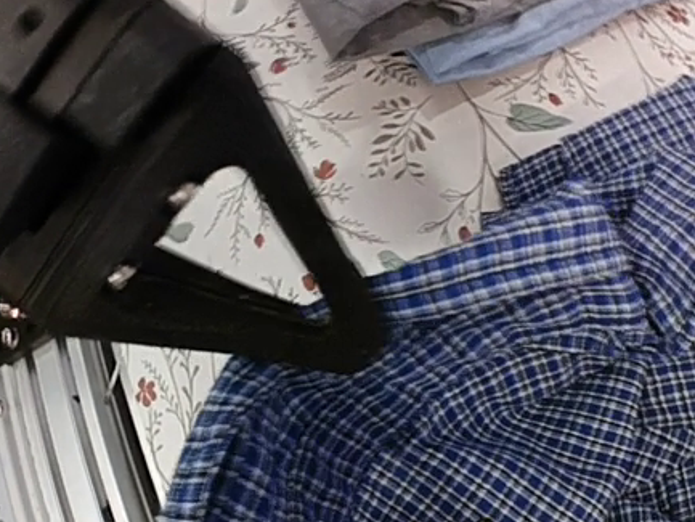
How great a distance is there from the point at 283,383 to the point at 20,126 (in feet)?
0.32

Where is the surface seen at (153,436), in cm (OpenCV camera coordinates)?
(-9.9, 9.0, 26.0)

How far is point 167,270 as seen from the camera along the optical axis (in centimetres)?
12.4

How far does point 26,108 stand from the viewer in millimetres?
60

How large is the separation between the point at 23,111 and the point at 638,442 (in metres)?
0.19

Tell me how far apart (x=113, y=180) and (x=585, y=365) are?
144 mm

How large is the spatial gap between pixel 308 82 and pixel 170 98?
9.02 inches

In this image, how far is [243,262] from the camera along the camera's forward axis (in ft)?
0.91

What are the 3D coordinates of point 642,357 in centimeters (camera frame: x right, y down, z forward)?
(9.8, 3.1, 16.1)

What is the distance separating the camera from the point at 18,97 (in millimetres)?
58

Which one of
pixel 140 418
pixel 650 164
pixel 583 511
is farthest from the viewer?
pixel 140 418

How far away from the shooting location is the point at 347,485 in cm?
15.7

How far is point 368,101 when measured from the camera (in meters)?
0.29

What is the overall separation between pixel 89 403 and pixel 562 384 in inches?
9.62

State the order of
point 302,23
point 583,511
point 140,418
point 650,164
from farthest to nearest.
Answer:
point 302,23 > point 140,418 > point 650,164 > point 583,511

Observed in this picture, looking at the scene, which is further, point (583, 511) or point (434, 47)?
point (434, 47)

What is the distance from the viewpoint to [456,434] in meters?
0.16

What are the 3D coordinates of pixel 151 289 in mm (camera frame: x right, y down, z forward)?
(-43, 6, 114)

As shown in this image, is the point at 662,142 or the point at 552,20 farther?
the point at 552,20

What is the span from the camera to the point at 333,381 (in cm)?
14.8

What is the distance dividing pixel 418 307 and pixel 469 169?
0.14 metres

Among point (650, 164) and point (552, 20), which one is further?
point (552, 20)

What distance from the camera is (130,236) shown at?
9.3 cm
